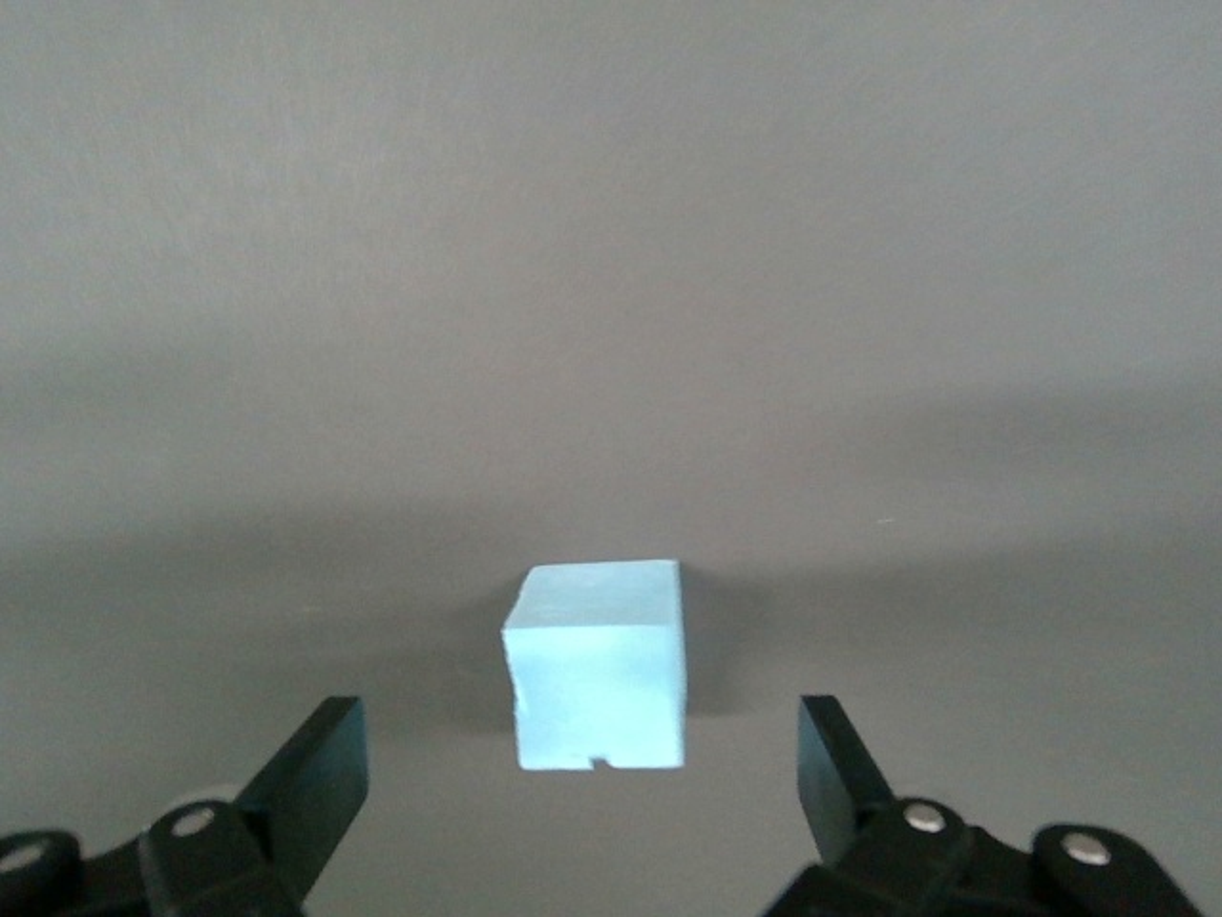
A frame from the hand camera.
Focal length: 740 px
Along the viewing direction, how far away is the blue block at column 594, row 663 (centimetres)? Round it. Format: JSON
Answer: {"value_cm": 26}
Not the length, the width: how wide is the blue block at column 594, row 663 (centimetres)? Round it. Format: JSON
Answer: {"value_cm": 6}
